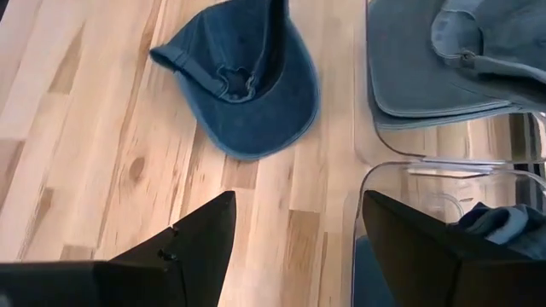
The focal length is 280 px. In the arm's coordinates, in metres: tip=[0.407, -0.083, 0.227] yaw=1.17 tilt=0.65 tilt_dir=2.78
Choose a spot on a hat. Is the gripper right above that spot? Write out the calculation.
Hat: pixel (235, 56)
Going straight down, the gripper lands at: (291, 224)
Error right in the picture ≈ -0.074 m
Error up in the picture ≈ 0.220 m
Picture right, in the arm's axes = (cos(yaw), sin(yaw)) = (cos(1.17), sin(1.17)) = (0.390, 0.921)
Picture up, in the arm's axes = (-sin(yaw), cos(yaw)) = (-0.921, 0.390)
Move = error right × picture right + error up × picture up = -0.074 × (0.390, 0.921) + 0.220 × (-0.921, 0.390) = (-0.231, 0.018) m
Goal = tip + move = (0.407, -0.083) + (-0.231, 0.018) = (0.176, -0.065) m
Distance to move = √((-0.231)² + 0.018²) = 0.232 m
Lined up (within 0.02 m)? 0.232 ≥ 0.02, so no
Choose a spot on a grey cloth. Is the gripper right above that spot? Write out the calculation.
Grey cloth: pixel (510, 226)
Going straight down, the gripper lands at: (291, 224)
Error right in the picture ≈ 0.163 m
Error up in the picture ≈ -0.007 m
Picture right, in the arm's axes = (cos(yaw), sin(yaw)) = (cos(1.17), sin(1.17)) = (0.390, 0.921)
Picture up, in the arm's axes = (-sin(yaw), cos(yaw)) = (-0.921, 0.390)
Move = error right × picture right + error up × picture up = 0.163 × (0.390, 0.921) + (-0.007) × (-0.921, 0.390) = (0.070, 0.147) m
Goal = tip + move = (0.407, -0.083) + (0.070, 0.147) = (0.477, 0.064) m
Distance to move = √(0.070² + 0.147²) = 0.163 m
Lined up (within 0.02 m)? 0.163 ≥ 0.02, so no
